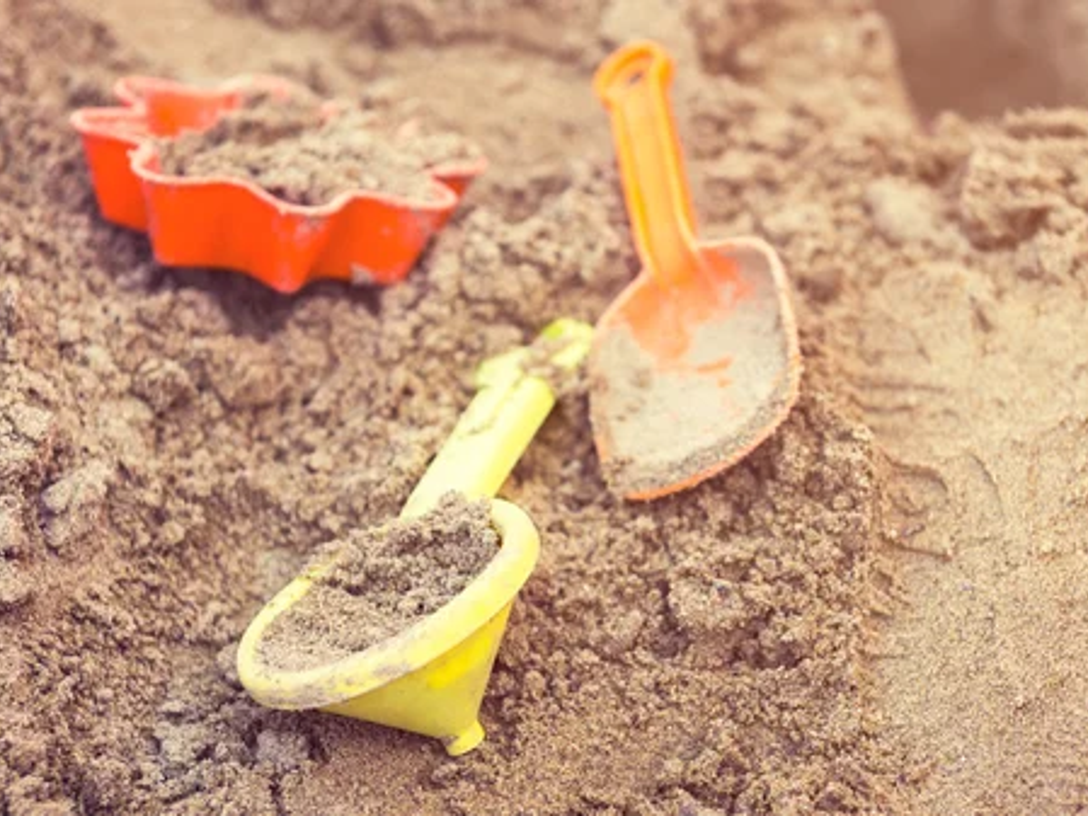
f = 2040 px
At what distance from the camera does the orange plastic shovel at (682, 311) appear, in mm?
840 mm, roughly.
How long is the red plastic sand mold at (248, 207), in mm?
About 141 mm.
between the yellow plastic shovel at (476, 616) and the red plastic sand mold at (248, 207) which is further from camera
I'd go with the red plastic sand mold.
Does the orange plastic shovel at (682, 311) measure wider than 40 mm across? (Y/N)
Y
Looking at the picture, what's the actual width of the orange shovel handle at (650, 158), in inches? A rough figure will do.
1 in, roughly.
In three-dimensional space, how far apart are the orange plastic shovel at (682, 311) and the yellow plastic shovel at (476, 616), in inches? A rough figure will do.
I'd say 8 in.
